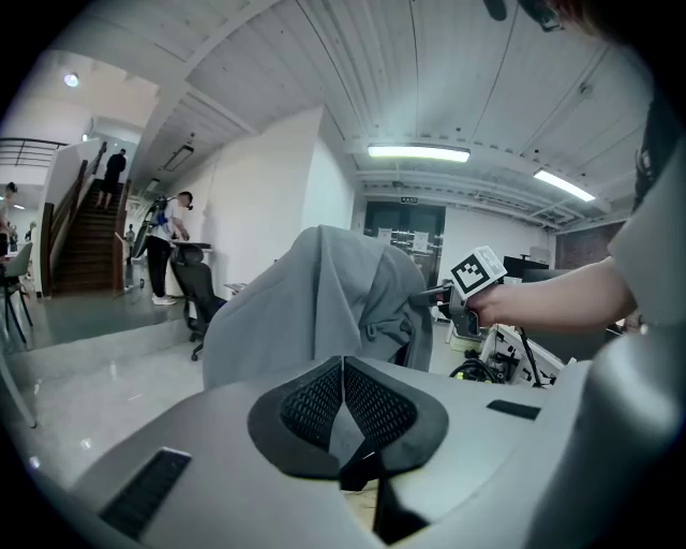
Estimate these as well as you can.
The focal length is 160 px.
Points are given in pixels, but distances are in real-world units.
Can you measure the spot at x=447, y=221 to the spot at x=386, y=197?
I'd say 1586 millimeters.

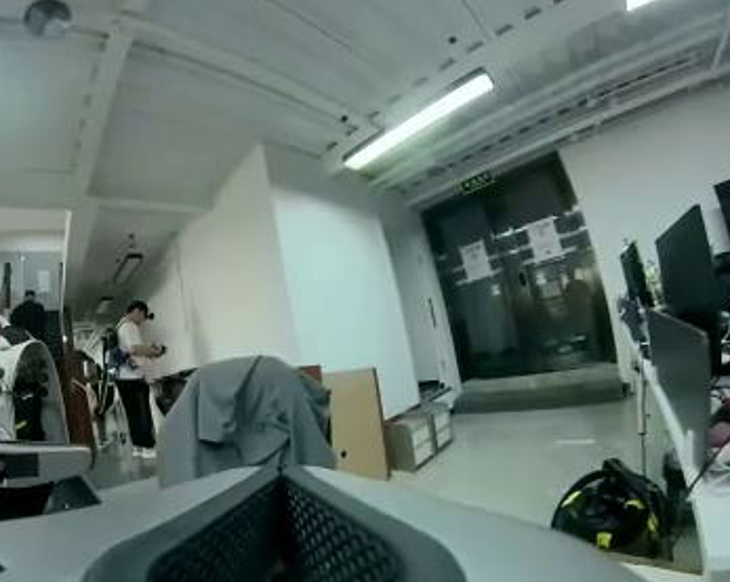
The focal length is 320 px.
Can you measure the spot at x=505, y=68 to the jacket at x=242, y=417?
I'd say 2798 millimeters.

